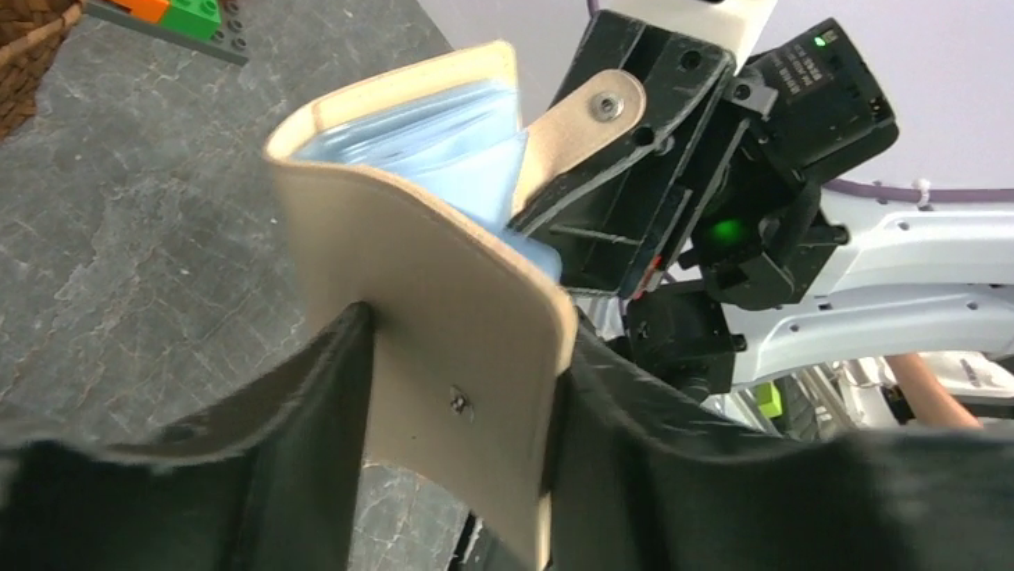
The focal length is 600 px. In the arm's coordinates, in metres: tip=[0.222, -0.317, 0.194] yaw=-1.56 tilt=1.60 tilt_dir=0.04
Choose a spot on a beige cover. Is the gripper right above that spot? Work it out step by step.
Beige cover: pixel (477, 317)
Going straight down, the gripper lands at: (148, 500)
Offset right in the image ~ -0.014 m (as if seen from straight overhead; perspective puts the point's pixel right of the landing spot)
Offset up in the image ~ -0.019 m (as if seen from straight overhead; perspective puts the point's pixel above the landing spot)
Image right, in the arm's axes = (cos(yaw), sin(yaw)) = (cos(-1.56), sin(-1.56)) = (0.011, -1.000)
Image up, in the arm's axes = (-sin(yaw), cos(yaw)) = (1.000, 0.011)
Move = offset right * image right + offset up * image up = -0.014 * (0.011, -1.000) + (-0.019) * (1.000, 0.011) = (-0.019, 0.014) m
New position = tip + move = (0.222, -0.317) + (-0.019, 0.014) = (0.203, -0.303) m
Distance to move = sqrt((-0.019)**2 + 0.014**2) = 0.024 m
Lined up (within 0.02 m)? 0.024 >= 0.02, so no
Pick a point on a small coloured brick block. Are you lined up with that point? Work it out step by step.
Small coloured brick block: pixel (193, 9)
Going straight down, the gripper lands at: (148, 500)
Offset right in the image ~ -0.078 m (as if seen from straight overhead; perspective puts the point's pixel right of the landing spot)
Offset up in the image ~ 0.260 m
Image right, in the arm's axes = (cos(yaw), sin(yaw)) = (cos(-1.56), sin(-1.56)) = (0.011, -1.000)
Image up, in the arm's axes = (-sin(yaw), cos(yaw)) = (1.000, 0.011)
Move = offset right * image right + offset up * image up = -0.078 * (0.011, -1.000) + 0.260 * (1.000, 0.011) = (0.259, 0.081) m
New position = tip + move = (0.222, -0.317) + (0.259, 0.081) = (0.481, -0.236) m
Distance to move = sqrt(0.259**2 + 0.081**2) = 0.271 m
Lined up (within 0.02 m)? 0.271 >= 0.02, so no
